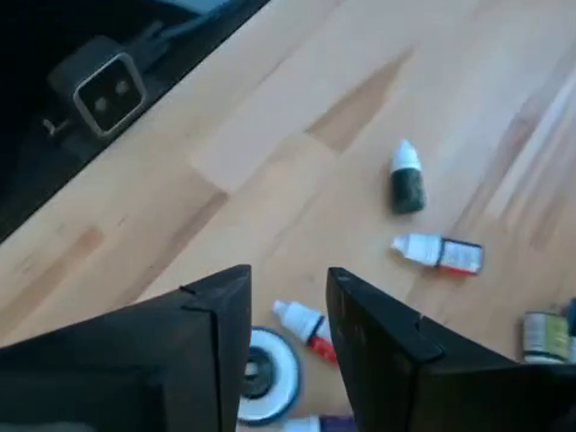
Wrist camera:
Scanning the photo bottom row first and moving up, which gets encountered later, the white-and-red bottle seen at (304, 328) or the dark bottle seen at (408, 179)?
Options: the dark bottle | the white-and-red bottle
the dark bottle
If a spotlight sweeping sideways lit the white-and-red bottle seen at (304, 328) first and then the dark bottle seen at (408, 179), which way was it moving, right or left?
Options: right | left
right
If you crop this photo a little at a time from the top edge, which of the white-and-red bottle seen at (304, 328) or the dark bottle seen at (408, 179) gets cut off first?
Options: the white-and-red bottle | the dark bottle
the dark bottle
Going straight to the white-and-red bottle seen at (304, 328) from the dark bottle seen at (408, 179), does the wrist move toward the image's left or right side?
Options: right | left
left
